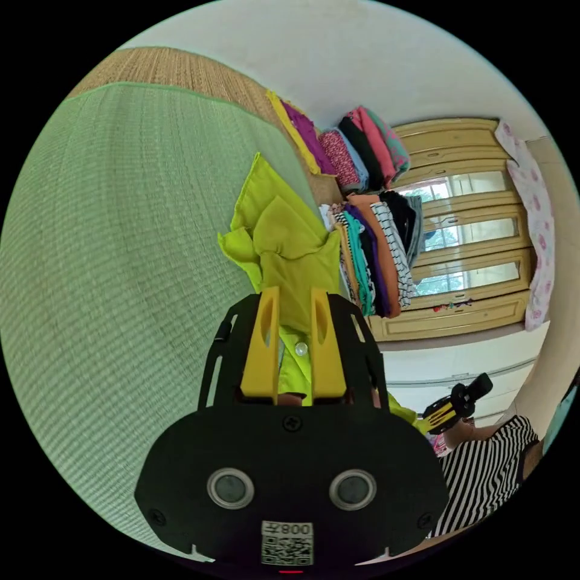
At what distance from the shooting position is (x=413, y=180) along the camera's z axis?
1005 mm

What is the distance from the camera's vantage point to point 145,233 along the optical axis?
0.117m

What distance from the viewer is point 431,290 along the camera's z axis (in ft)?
4.449

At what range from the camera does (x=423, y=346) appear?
5.335 ft

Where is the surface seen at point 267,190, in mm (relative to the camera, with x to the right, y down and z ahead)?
(-43, -183, 261)

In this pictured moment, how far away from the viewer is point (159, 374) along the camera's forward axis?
115 millimetres

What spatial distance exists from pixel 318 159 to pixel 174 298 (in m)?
0.730

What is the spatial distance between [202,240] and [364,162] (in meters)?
1.025

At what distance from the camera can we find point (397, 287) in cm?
55.0

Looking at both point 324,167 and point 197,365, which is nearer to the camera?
point 197,365

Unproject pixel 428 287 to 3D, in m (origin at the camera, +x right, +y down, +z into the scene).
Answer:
(1.330, -0.082, 1.362)

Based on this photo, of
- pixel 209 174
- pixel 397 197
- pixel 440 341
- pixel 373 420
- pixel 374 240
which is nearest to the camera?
pixel 373 420

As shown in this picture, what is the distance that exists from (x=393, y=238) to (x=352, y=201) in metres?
0.180

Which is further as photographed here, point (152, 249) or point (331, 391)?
point (152, 249)

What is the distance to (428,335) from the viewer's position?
1.514 metres

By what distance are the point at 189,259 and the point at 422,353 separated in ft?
8.045

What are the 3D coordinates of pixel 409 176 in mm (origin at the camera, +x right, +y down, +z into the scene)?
(965, -990, 1008)

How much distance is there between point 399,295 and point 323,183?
529mm

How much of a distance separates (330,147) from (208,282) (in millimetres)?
1020

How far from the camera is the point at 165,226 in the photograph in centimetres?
13.3

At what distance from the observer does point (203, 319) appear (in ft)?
0.539

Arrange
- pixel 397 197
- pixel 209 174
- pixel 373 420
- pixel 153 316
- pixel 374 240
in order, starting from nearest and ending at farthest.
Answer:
pixel 373 420 < pixel 153 316 < pixel 209 174 < pixel 374 240 < pixel 397 197
